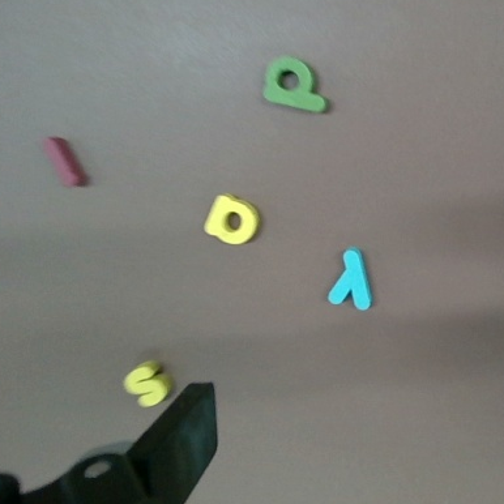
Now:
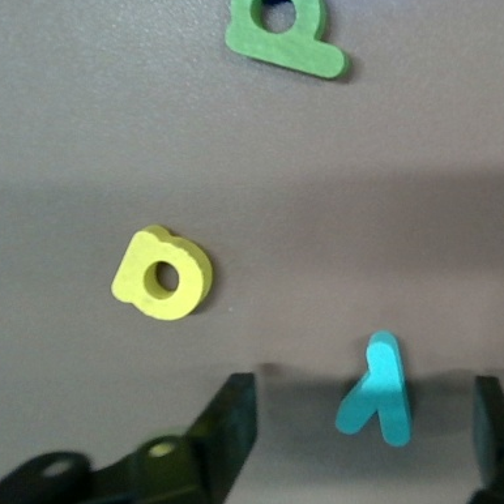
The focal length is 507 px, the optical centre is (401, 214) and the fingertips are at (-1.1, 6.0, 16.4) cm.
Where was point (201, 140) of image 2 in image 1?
[250, 146]
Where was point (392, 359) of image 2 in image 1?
[358, 261]
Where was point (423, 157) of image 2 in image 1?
[368, 150]
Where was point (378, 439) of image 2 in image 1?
[352, 306]
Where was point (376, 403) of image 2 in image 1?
[350, 285]
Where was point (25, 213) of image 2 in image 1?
[155, 189]
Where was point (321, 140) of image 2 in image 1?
[314, 144]
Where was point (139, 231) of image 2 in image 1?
[218, 196]
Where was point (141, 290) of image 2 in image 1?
[220, 228]
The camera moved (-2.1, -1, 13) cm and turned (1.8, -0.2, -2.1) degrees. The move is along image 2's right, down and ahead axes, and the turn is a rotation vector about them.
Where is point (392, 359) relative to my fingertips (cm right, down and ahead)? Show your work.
Match in image 1: (358, 261)
Lens distortion: small
With the camera's turn undone = (358, 261) rotated by (-1.8, 0.2, 2.1) degrees = (358, 276)
Shift in y = 276 - 359 = -83 px
Pixels from centre = 276 - 214 = 62 px
Depth = (focal length * move down - pixels from centre * move ahead) / shift = (507 * (-1) - 62 * 13) / (-83) = (-507 - 806) / (-83) = -1313 / (-83) = 15.8 cm
Right of the camera = (x - centre x) * depth / focal length = (392 - 401) * 15.8 / 507 = -0.3 cm
Down from the camera = (y - centre y) * depth / focal length = (359 - 214) * 15.8 / 507 = 4.5 cm
Offset = (right, down, depth) - fingertips = (-0.3, 4.5, 15.8) - (-1.1, 6.0, 16.4) = (0.8, -1.5, -0.6) cm
Between the fingers? maybe
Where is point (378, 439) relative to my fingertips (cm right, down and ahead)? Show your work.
Match in image 1: (352, 306)
Lens distortion: small
With the camera's turn undone = (352, 306) rotated by (-1.8, 0.2, 2.1) degrees = (350, 321)
Shift in y = 321 - 439 = -118 px
Pixels from centre = 321 - 214 = 107 px
Depth = (focal length * move down - pixels from centre * move ahead) / shift = (507 * (-1) - 107 * 13) / (-118) = (-507 - 1391) / (-118) = -1898 / (-118) = 16.1 cm
Right of the camera = (x - centre x) * depth / focal length = (378 - 401) * 16.1 / 507 = -0.7 cm
Down from the camera = (y - centre y) * depth / focal length = (439 - 214) * 16.1 / 507 = 7.1 cm
Offset = (right, down, depth) - fingertips = (-0.7, 7.1, 16.1) - (-1.1, 6.0, 16.4) = (0.4, 1.1, -0.3) cm
Between the fingers? maybe
